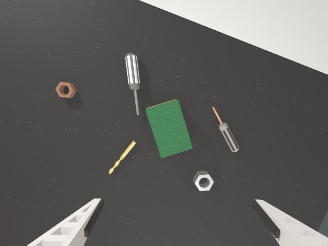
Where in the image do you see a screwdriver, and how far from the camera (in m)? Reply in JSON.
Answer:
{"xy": [133, 75], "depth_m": 0.298}

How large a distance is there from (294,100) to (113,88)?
0.346 m

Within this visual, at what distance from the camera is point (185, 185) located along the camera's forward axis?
0.348 metres

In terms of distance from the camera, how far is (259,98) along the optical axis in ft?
1.092

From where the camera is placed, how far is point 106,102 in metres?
0.320

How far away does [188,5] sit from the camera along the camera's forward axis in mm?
1152

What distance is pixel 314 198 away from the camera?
365 millimetres

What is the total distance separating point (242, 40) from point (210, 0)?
338 millimetres

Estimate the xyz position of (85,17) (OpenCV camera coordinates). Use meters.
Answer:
(-0.136, -0.182, 0.300)

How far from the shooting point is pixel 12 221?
1.115ft

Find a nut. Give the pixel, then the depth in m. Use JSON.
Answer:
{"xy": [205, 185], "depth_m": 0.341}

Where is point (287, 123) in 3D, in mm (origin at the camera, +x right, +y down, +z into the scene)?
(243, -1, 342)

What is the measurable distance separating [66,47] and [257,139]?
1.289 feet

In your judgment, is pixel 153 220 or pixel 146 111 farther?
pixel 153 220

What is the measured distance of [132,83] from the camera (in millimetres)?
300

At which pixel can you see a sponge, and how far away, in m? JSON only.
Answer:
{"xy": [169, 128], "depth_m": 0.291}

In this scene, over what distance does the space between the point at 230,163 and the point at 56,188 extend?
13.51 inches

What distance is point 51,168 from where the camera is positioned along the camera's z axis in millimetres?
330

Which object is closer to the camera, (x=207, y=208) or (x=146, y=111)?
(x=146, y=111)
